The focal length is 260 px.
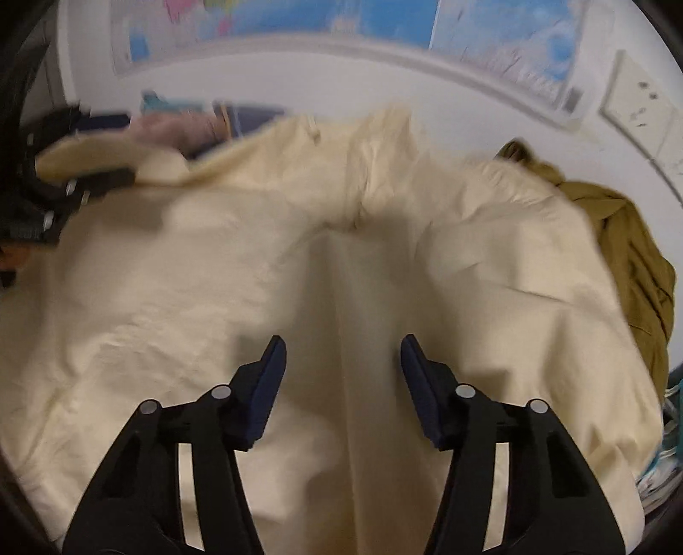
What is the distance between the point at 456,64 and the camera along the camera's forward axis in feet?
0.574

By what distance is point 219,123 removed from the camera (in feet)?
1.076

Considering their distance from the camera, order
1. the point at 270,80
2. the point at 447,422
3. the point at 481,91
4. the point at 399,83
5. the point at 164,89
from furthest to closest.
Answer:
the point at 164,89
the point at 270,80
the point at 399,83
the point at 481,91
the point at 447,422

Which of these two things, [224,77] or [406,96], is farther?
[224,77]

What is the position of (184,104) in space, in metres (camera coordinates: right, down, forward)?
(-0.296, -0.323, 0.348)

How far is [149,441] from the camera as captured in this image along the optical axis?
5.1 centimetres

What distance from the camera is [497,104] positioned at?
18.6 centimetres

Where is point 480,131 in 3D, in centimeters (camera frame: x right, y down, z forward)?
(14.3, -15.3, 21.9)

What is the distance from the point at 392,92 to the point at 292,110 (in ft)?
0.472

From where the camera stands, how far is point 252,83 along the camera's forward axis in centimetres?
28.9

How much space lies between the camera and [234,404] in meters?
0.074

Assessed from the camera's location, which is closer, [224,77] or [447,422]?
[447,422]

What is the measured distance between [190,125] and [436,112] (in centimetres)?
31.4

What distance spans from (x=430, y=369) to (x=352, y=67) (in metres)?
0.302

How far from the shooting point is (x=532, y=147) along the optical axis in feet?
0.640

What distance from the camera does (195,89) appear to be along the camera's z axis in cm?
32.8
